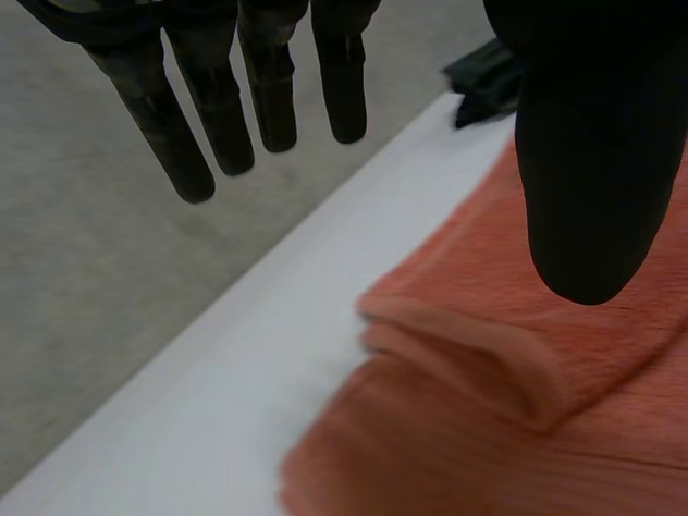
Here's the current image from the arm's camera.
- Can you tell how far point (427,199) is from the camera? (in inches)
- 17.4 inches
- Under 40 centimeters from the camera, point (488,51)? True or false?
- false
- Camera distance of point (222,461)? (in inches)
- 10.9 inches
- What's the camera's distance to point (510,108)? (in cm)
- 49.8 centimeters
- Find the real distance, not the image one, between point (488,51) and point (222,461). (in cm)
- 57.1 centimeters
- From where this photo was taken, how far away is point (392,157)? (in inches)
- 27.8 inches
